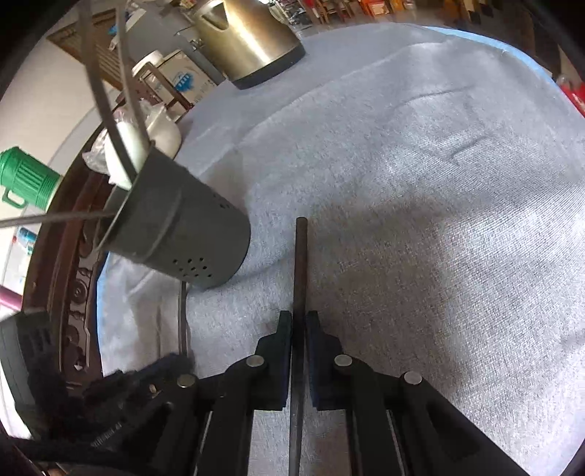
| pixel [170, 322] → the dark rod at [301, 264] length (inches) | 5.8 |
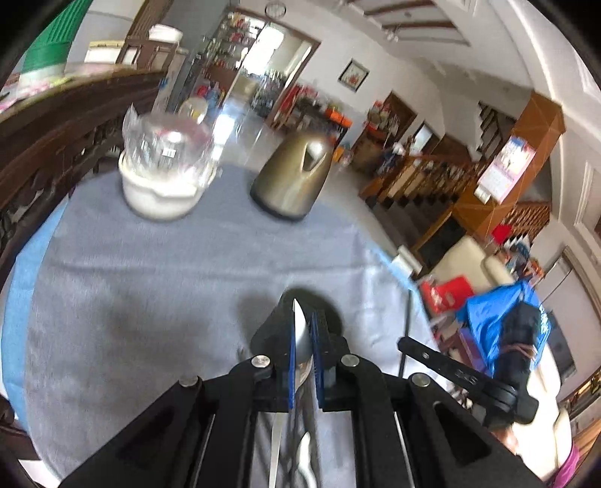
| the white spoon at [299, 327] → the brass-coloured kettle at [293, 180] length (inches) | 15.7 |
